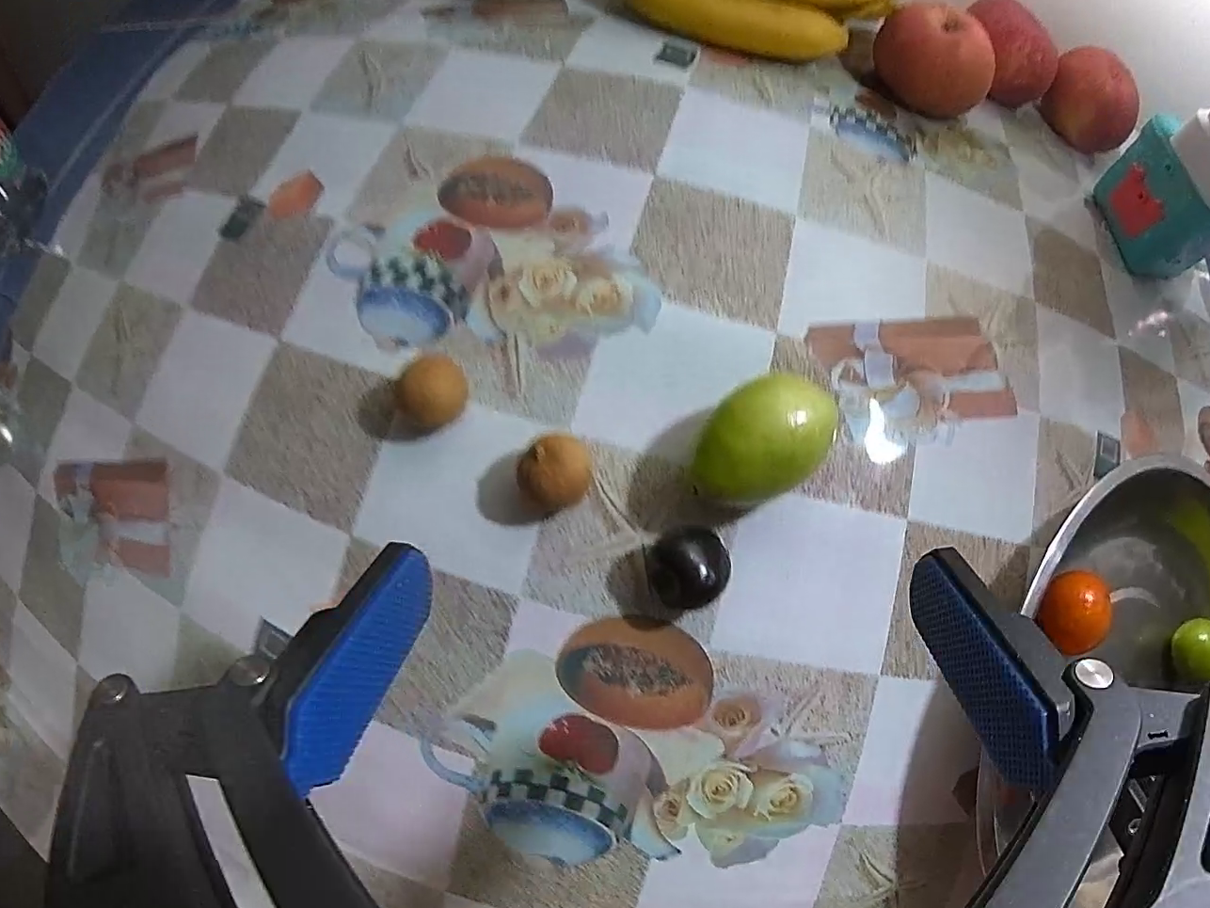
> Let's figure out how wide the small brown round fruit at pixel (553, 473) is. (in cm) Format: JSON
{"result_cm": 2.5}
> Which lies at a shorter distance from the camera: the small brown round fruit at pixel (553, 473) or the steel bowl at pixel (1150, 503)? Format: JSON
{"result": "small brown round fruit"}
